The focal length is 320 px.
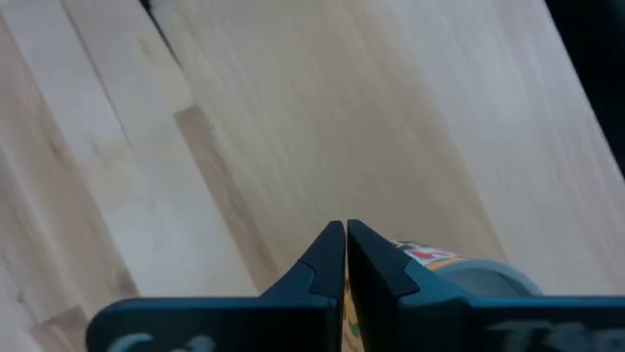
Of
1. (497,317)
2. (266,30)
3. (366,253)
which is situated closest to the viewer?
(497,317)

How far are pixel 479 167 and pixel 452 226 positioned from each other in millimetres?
33

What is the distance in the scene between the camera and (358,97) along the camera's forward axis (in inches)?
5.81

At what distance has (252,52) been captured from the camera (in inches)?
5.51

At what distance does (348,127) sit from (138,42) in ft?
0.756

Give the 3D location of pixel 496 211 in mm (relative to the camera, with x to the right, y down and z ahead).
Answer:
(90, 16, 157)

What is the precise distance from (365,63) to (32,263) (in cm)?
29.5

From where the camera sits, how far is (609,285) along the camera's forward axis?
0.168 meters

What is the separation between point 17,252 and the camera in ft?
0.814

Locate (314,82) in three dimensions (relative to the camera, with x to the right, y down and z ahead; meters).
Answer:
(0.000, -0.044, 0.144)

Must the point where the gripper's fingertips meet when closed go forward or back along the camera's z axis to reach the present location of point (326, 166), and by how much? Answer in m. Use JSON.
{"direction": "forward", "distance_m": 0.034}

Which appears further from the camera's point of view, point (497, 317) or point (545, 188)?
point (545, 188)

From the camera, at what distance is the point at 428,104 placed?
0.154 metres

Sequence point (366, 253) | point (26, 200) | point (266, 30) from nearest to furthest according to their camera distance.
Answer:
point (366, 253) → point (266, 30) → point (26, 200)

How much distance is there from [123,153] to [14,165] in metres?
0.081

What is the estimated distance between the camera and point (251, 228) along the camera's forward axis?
0.925 ft

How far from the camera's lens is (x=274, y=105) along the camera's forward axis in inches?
5.54

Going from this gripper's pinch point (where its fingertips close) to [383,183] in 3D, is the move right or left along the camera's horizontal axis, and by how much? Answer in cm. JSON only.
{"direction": "right", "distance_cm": 2.1}

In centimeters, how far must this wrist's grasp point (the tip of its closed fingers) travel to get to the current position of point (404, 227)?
5.0

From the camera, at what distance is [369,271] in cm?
7.6

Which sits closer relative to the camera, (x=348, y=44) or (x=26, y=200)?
(x=348, y=44)

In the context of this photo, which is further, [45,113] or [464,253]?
[45,113]

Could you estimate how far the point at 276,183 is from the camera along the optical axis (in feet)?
0.459

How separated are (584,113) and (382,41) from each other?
0.393 feet

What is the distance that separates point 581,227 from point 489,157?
2.57 inches

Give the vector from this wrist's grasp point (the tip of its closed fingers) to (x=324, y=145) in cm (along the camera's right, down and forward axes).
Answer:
(-0.6, -3.4, 3.4)

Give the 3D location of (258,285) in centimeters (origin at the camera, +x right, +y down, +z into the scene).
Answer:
(-5.1, 9.4, 28.1)
